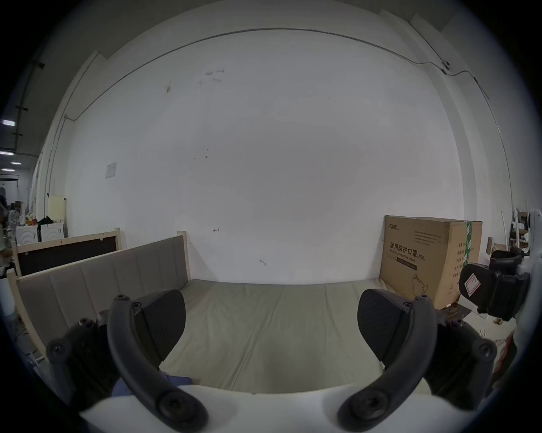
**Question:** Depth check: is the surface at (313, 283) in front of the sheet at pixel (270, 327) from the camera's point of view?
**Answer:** no

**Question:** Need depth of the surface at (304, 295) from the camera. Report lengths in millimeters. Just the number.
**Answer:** 909

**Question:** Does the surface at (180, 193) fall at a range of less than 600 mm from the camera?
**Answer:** no

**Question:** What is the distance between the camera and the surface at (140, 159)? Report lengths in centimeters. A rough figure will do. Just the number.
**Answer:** 109

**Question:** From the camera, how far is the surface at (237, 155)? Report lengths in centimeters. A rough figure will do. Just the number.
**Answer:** 107

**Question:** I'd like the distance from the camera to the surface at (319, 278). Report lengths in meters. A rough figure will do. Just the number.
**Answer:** 1.08

